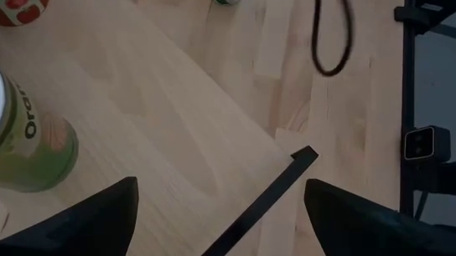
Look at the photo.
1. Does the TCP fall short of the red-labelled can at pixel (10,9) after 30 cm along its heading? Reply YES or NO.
NO
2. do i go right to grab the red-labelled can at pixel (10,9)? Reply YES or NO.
NO
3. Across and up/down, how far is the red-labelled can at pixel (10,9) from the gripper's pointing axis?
17.1 cm to the left and 8.6 cm up
